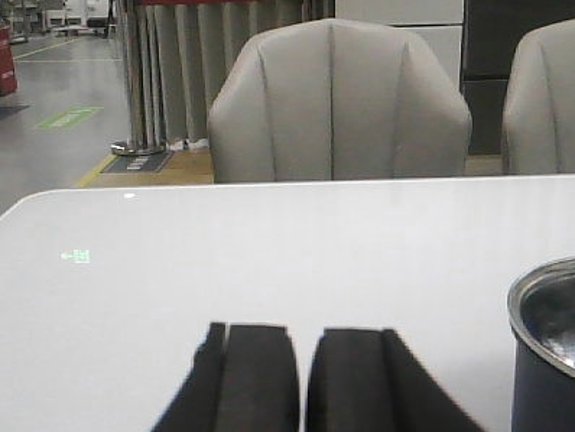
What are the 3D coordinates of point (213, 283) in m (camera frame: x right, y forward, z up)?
(-0.066, 0.633, -0.060)

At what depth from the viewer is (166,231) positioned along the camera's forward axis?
75.9cm

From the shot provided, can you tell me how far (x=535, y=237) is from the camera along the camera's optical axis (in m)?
0.71

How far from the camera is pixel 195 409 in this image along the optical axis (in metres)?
0.09

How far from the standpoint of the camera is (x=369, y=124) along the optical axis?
1.33 m

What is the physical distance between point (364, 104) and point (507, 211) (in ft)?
1.94

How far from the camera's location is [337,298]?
596mm

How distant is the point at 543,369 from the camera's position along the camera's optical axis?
0.33 meters

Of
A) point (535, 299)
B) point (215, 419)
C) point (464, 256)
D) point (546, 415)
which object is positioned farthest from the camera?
point (464, 256)

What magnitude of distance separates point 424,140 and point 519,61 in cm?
23.0

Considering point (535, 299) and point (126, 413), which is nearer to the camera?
point (535, 299)

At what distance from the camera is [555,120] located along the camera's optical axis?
1.28 meters

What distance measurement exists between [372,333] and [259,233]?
0.64 m

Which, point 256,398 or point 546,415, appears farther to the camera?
point 546,415

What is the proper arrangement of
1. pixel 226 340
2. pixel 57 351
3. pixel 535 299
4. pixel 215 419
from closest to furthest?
1. pixel 215 419
2. pixel 226 340
3. pixel 535 299
4. pixel 57 351

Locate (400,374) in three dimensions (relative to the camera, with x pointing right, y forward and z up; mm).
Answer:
(16, 99, -22)

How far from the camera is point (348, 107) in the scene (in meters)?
1.34

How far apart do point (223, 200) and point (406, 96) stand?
0.57 m

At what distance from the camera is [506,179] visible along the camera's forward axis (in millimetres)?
897

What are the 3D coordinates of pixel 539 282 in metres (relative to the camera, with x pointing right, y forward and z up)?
(0.143, 0.398, -0.038)

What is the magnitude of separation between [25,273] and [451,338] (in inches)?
15.47

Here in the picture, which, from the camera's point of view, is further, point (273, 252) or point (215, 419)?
point (273, 252)

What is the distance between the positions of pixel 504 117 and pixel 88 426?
976mm
